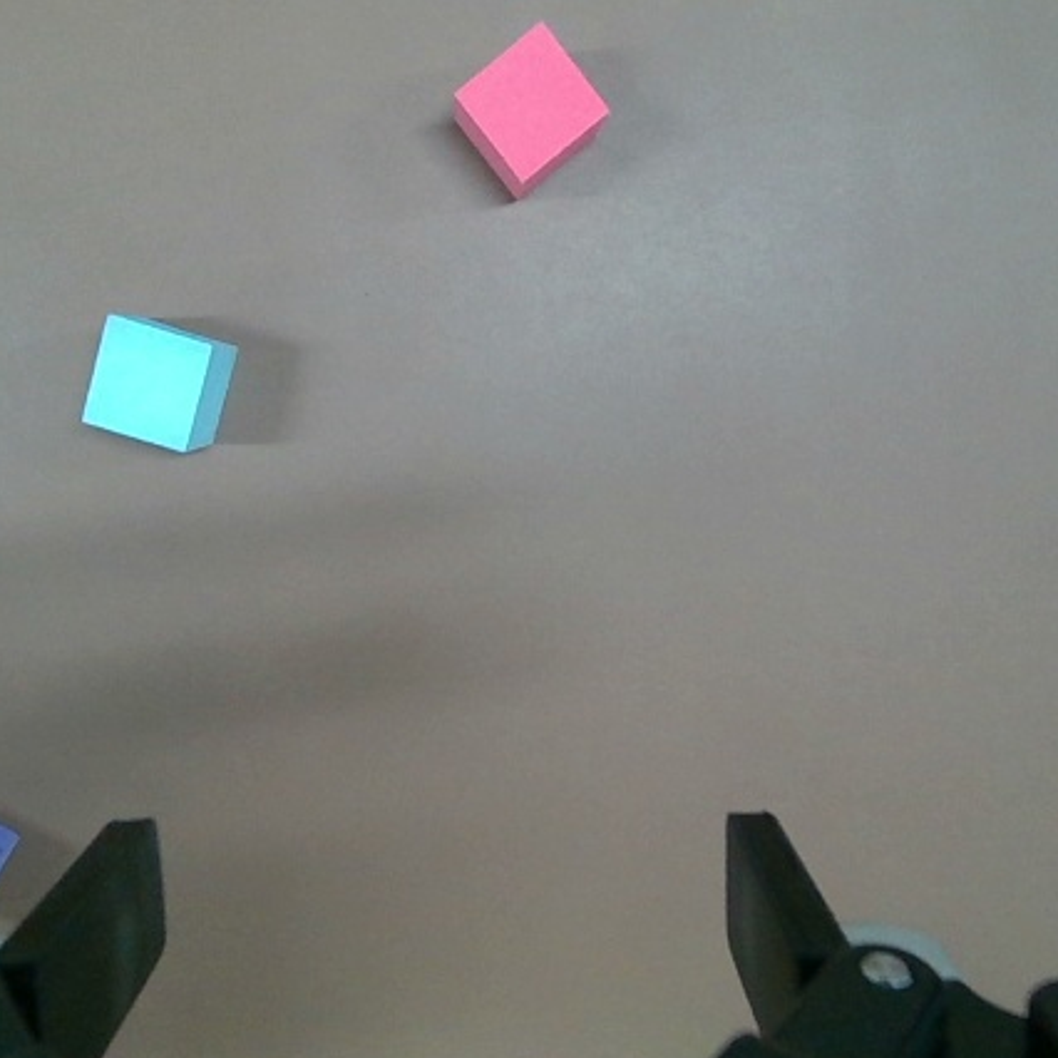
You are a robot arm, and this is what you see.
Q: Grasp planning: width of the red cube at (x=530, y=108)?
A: about 6.7 centimetres
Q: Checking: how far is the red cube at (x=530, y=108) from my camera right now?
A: about 50.4 centimetres
